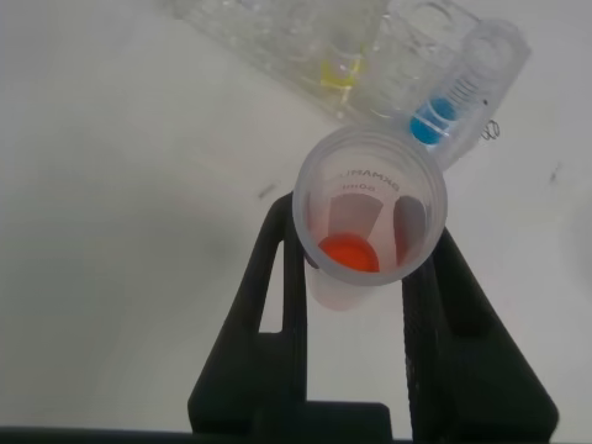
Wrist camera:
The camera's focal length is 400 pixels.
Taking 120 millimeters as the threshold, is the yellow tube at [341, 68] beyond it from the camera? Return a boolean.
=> True
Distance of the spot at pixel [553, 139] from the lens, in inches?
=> 12.4
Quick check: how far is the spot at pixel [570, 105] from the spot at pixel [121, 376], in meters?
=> 0.403
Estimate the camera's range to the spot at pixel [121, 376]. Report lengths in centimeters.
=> 27.3
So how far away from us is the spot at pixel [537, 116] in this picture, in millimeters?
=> 317
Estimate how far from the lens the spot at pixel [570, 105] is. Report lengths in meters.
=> 0.320
